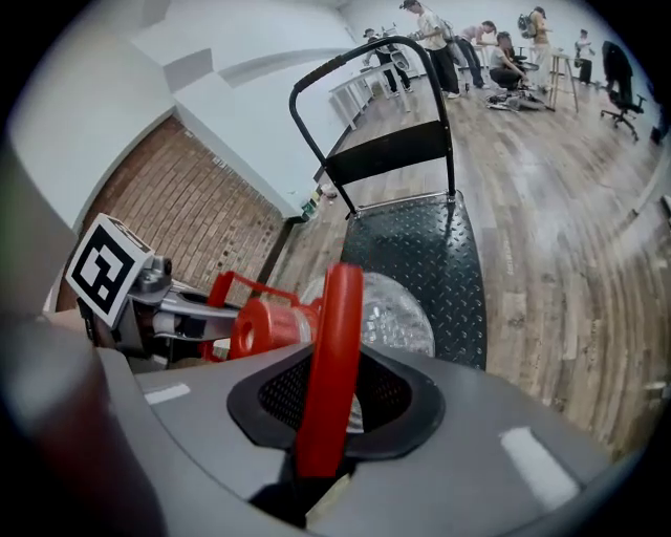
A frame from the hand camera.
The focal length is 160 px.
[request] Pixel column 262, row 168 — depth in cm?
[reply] 100.5
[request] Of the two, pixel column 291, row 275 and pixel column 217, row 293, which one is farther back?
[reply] pixel column 291, row 275
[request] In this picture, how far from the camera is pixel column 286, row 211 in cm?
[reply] 133.9
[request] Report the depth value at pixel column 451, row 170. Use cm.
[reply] 46.2
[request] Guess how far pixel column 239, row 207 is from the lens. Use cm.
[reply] 107.6
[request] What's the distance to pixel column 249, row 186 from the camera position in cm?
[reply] 111.3
